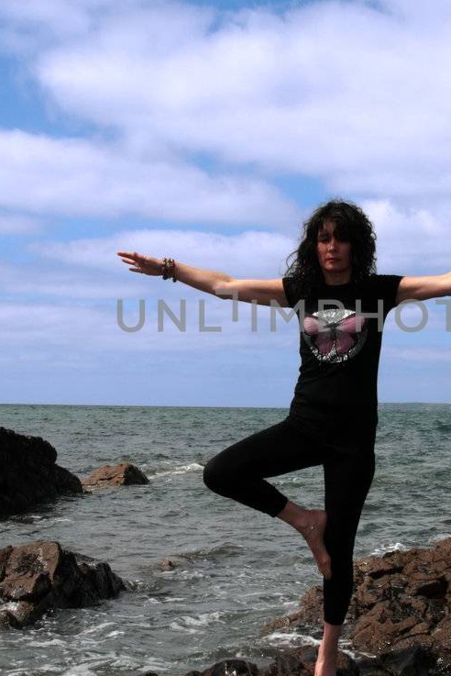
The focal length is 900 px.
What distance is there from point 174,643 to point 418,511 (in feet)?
43.0

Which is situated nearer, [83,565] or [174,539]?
[83,565]

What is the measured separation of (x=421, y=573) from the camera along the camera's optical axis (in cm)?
1236

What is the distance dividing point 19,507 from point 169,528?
17.5 feet

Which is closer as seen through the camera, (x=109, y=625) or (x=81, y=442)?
(x=109, y=625)

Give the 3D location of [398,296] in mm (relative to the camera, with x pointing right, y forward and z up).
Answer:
(1115, 5680, 259)

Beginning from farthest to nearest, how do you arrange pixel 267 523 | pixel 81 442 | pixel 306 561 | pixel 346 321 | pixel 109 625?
1. pixel 81 442
2. pixel 267 523
3. pixel 306 561
4. pixel 109 625
5. pixel 346 321

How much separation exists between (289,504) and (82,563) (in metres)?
8.57

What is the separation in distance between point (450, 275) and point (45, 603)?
8.75 meters

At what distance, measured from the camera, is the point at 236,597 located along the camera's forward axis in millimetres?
13263

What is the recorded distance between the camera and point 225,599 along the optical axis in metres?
13.2

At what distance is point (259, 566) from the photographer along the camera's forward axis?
15.8m

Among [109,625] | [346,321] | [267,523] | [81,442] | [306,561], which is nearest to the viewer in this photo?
[346,321]

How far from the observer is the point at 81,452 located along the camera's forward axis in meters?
46.6

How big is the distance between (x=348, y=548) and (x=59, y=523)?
56.1ft

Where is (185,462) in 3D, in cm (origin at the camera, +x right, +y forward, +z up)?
(-167, 4011, -552)

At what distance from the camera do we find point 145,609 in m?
12.7

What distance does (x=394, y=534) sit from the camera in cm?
1908

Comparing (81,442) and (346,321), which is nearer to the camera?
(346,321)

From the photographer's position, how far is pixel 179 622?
1187 cm

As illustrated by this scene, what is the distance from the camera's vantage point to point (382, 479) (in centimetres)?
3093

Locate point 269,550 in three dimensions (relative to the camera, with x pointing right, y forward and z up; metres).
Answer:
(0.88, 17.29, -4.08)

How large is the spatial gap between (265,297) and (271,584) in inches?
363
